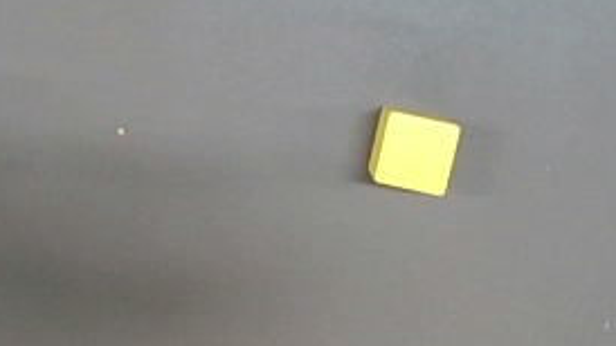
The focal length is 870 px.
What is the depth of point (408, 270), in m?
0.65
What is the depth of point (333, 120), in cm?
63.1
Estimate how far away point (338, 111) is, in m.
0.63
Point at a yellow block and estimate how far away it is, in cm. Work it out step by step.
Pixel: (414, 153)
Endpoints: (373, 143), (452, 161)
Size in the image = sqrt((452 - 373)**2 + (161 - 143)**2) = 81 px
Physical size ~ 5.5 cm
Distance from the camera = focal length * physical size / size in the image = 870 * 5.5 / 81 = 59.1 cm
